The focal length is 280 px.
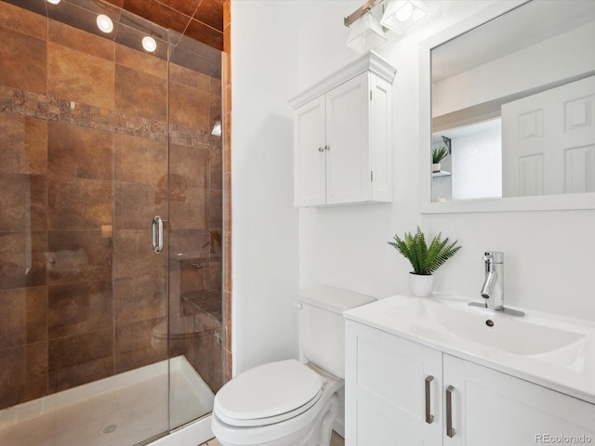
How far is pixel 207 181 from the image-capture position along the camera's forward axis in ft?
5.58

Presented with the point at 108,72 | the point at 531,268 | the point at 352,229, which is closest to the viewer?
the point at 531,268

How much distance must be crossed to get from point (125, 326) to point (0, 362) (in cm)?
60

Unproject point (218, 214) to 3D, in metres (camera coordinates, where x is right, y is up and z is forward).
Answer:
(-0.47, 0.05, 1.67)

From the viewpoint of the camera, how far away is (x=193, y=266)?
1741mm

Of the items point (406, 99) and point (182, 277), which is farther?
point (182, 277)

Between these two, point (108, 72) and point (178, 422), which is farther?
point (108, 72)

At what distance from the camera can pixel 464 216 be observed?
108cm

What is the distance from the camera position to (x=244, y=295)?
1.60 metres

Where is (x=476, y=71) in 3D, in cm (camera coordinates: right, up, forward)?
(70, 59, 108)

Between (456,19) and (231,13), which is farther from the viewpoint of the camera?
(231,13)

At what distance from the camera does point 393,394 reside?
2.64ft

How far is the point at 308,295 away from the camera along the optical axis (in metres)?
1.46

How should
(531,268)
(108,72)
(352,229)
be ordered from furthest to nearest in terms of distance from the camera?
(108,72) > (352,229) > (531,268)

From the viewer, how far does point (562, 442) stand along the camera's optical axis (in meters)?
0.52

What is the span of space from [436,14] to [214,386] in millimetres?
2233

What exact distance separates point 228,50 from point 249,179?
76 cm

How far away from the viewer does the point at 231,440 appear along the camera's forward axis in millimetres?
1021

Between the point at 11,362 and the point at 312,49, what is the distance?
2571mm

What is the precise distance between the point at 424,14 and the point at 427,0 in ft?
0.35

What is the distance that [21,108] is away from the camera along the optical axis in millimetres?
1581

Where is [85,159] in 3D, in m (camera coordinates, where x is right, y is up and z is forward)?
(-1.37, 0.41, 1.79)

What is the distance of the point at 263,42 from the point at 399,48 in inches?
33.7
